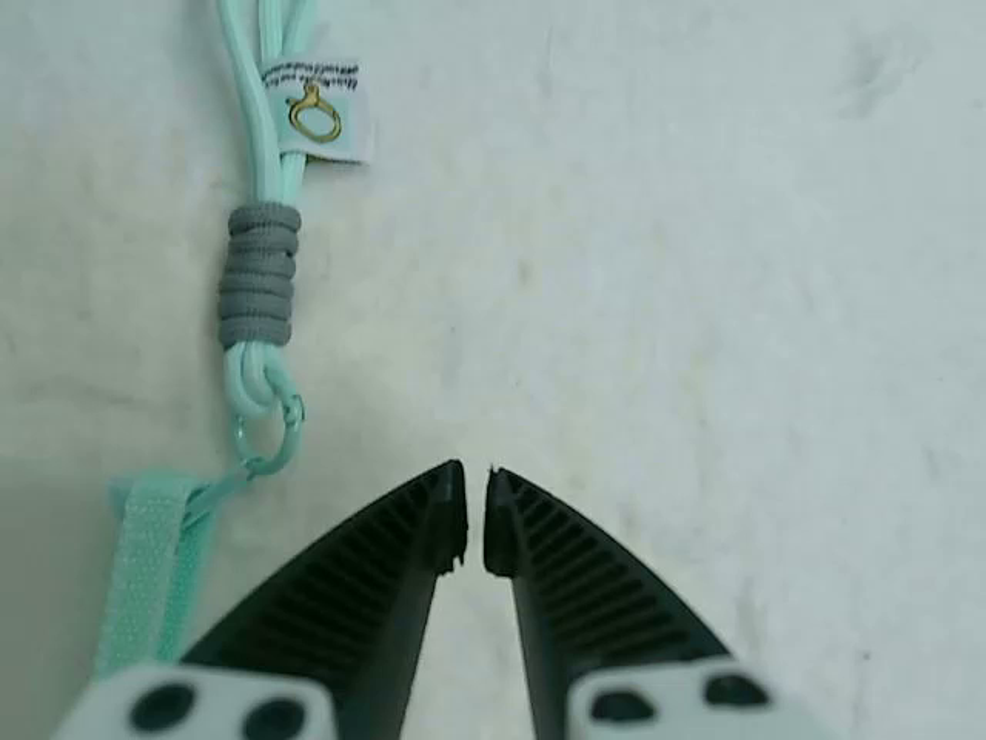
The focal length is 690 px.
the grey wrap width (real) = 1.7 centimetres
the grey wrap longest dimension = 3.8 centimetres
the small white tag real width = 2.7 centimetres
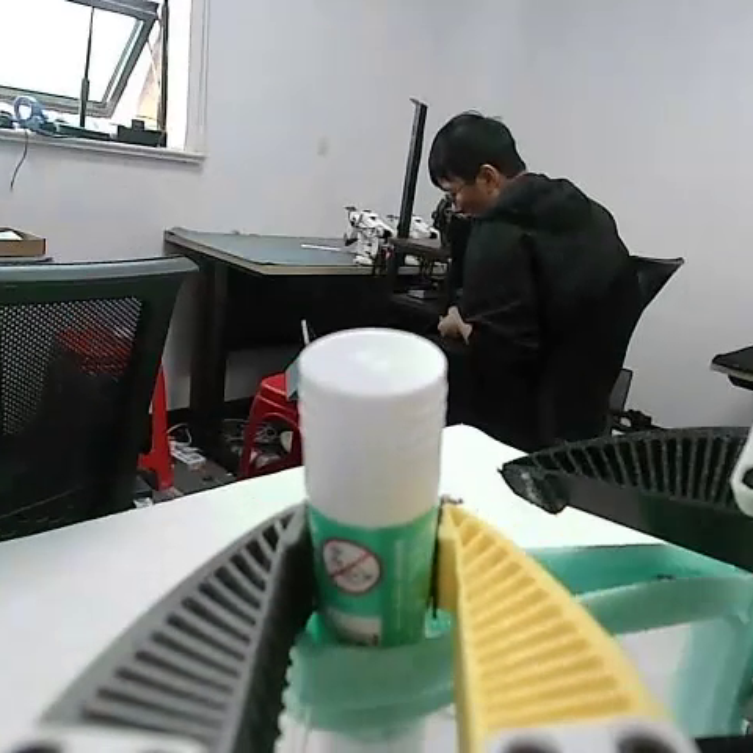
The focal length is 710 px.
the glue stick width (real) = 2.0 centimetres
